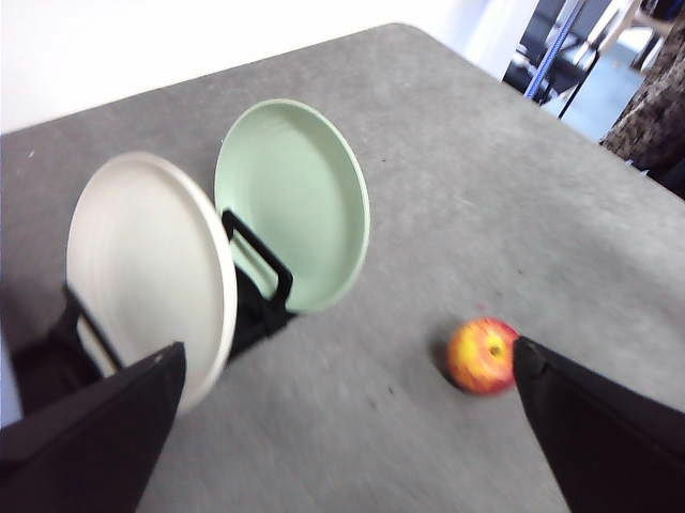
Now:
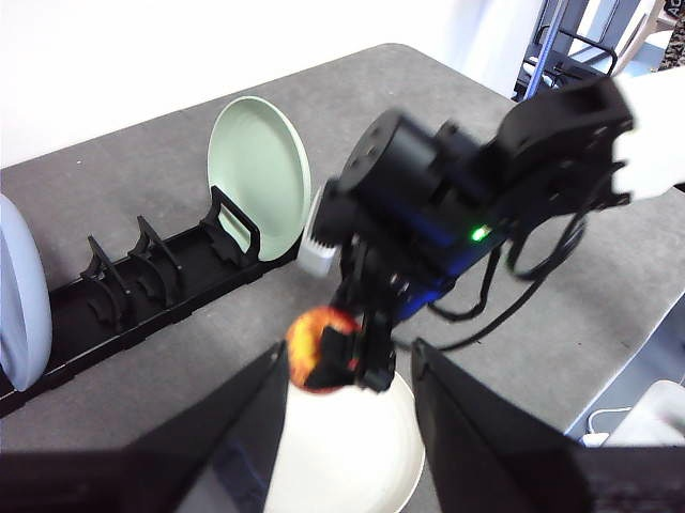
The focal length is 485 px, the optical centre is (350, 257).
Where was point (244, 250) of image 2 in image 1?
[265, 295]
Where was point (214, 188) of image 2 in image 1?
[227, 214]
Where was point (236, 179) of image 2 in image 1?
[252, 199]
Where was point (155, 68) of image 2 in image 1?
[133, 36]
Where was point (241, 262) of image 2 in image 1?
[263, 311]
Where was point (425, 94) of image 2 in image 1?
[445, 90]
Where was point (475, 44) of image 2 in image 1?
[477, 29]
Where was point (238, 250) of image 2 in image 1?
[256, 294]
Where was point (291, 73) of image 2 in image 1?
[291, 50]
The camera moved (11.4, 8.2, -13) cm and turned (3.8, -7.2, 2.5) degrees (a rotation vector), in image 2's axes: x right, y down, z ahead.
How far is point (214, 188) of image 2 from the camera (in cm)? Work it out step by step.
Same point in image 1: (227, 214)
Lens distortion: small
With the camera's turn undone = (227, 214) rotated by (-3.8, 7.2, -2.5) degrees = (289, 251)
Shift in x = 289 − 214 = 75 px
Pixels from centre = 289 − 350 = -61 px
Depth = (focal length × move right − pixels from centre × move ahead) ÷ shift = (485 × 11.4 − (-61) × (-13)) ÷ 75 = (5529 − 793) ÷ 75 = 4736 ÷ 75 = 63.1 cm
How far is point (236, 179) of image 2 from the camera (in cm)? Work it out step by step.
Same point in image 1: (252, 199)
Lens distortion: small
With the camera's turn undone = (252, 199) rotated by (-3.8, 7.2, -2.5) degrees = (313, 235)
Shift in x = 313 − 236 = 77 px
Pixels from centre = 313 − 350 = -37 px
Depth = (focal length × move right − pixels from centre × move ahead) ÷ shift = (485 × 11.4 − (-37) × (-13)) ÷ 77 = (5529 − 481) ÷ 77 = 5048 ÷ 77 = 65.6 cm
